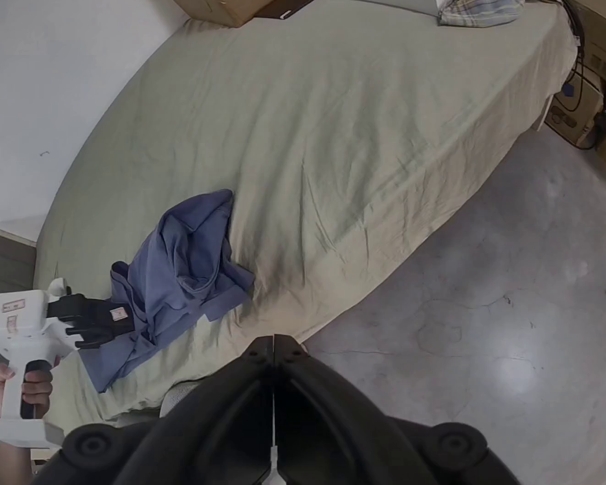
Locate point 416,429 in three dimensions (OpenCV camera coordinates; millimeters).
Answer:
(34, 53, 58)

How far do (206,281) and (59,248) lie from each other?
0.850 metres

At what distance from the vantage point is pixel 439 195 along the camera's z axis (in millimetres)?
272

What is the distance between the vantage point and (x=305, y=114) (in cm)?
30.8

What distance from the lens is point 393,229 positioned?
273 mm

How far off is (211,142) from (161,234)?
20.8 centimetres

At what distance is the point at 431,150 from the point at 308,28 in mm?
350

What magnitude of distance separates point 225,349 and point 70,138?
1.286 meters

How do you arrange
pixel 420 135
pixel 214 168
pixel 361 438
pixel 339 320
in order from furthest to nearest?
pixel 339 320 → pixel 214 168 → pixel 420 135 → pixel 361 438

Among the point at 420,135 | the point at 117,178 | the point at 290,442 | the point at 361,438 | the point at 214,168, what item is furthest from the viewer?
the point at 117,178

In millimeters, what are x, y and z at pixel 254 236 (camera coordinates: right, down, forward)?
(-54, -6, 286)

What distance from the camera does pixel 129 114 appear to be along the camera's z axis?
2.070 feet

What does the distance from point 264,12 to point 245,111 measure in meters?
0.382

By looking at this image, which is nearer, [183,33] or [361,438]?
[361,438]

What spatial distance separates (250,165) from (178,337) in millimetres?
243

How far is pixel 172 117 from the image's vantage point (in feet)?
1.527

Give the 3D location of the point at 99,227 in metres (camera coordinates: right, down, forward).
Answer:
(-0.477, -0.032, 0.487)

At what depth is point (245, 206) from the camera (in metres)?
0.302

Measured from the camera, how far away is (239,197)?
31.0 cm

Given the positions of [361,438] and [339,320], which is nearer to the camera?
[361,438]

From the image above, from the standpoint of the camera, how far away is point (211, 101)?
16.33 inches

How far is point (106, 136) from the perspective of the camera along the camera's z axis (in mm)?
688
